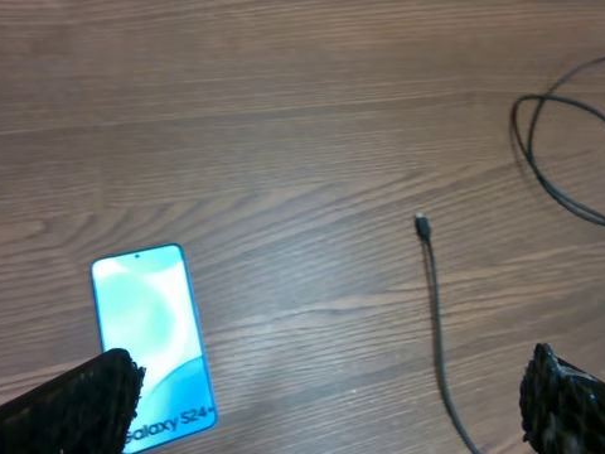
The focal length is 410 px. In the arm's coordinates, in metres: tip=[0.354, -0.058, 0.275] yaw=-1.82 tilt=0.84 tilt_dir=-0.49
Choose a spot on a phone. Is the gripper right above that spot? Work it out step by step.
Phone: pixel (149, 322)
Where the gripper would land: (248, 375)
Offset right in the picture ≈ -0.086 m
Offset up in the picture ≈ 0.041 m
Picture right, in the arm's axes = (cos(yaw), sin(yaw)) = (cos(-1.82), sin(-1.82)) = (-0.247, -0.969)
Picture up, in the arm's axes = (-sin(yaw), cos(yaw)) = (0.969, -0.247)
Move = offset right × picture right + offset up × picture up = -0.086 × (-0.247, -0.969) + 0.041 × (0.969, -0.247) = (0.061, 0.073) m
Goal = tip + move = (0.354, -0.058) + (0.061, 0.073) = (0.415, 0.015) m
Distance to move = √(0.061² + 0.073²) = 0.095 m
Lined up (within 0.02 m)? 0.095 ≥ 0.02, so no
